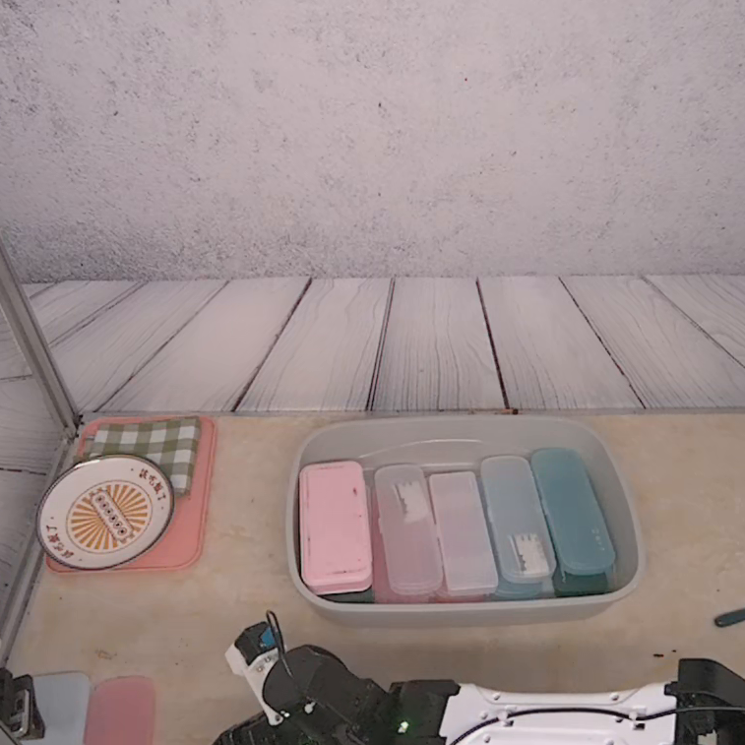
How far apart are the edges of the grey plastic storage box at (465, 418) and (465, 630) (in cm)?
31.9
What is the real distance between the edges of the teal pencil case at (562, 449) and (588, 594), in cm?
23.2
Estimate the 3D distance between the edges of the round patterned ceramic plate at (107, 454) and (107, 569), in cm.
18.1
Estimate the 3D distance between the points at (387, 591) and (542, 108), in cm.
63.5
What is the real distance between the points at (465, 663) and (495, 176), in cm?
63.0
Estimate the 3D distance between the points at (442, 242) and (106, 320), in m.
0.518
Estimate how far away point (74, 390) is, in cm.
123.3
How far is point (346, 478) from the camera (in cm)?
103.9
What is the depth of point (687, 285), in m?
1.092
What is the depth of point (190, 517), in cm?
109.0
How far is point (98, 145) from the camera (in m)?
0.929
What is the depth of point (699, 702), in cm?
48.0
